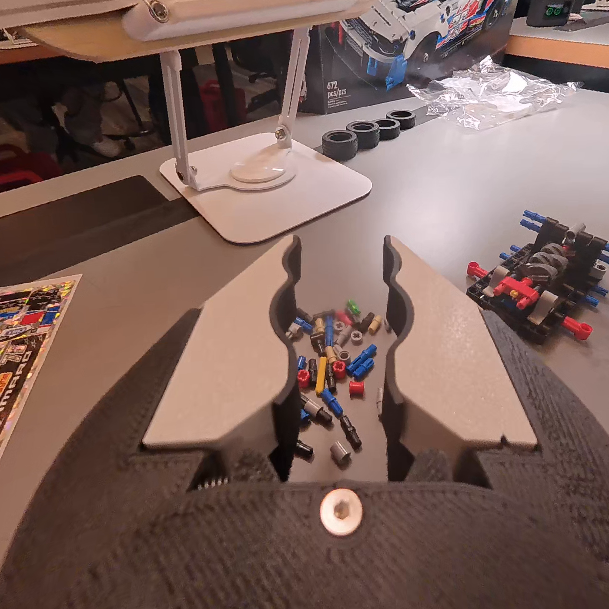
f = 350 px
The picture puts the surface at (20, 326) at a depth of 26.9cm.
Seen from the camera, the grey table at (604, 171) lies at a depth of 33.8cm.
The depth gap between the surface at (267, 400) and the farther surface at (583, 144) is 31.3cm.
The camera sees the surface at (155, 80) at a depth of 177.1cm.
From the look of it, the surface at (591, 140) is 39.3cm from the camera.
